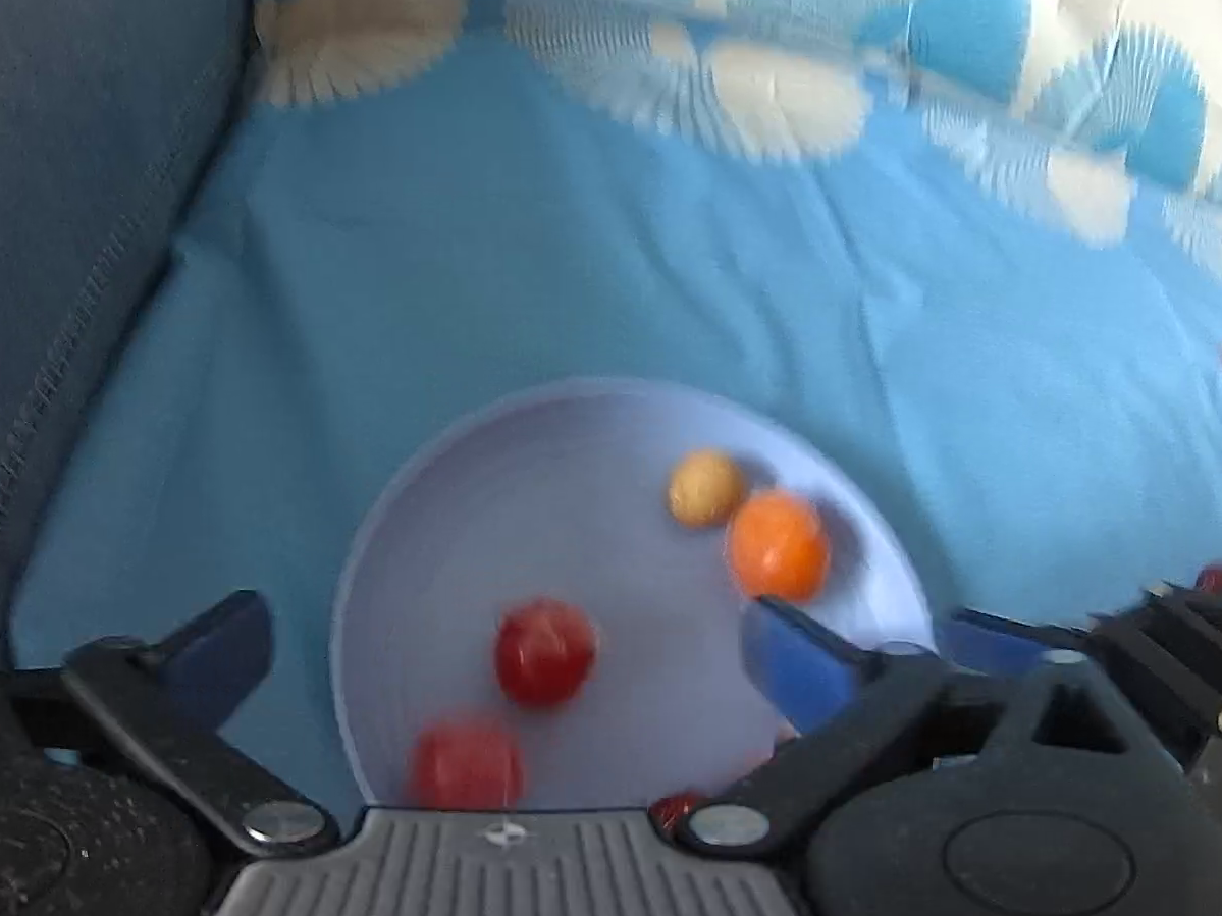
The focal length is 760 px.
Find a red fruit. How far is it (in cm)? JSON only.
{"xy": [546, 641], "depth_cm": 21.1}
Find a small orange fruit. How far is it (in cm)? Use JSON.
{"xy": [779, 549], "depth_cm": 23.8}
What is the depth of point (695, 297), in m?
0.345
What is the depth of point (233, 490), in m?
0.249
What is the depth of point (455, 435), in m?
0.246
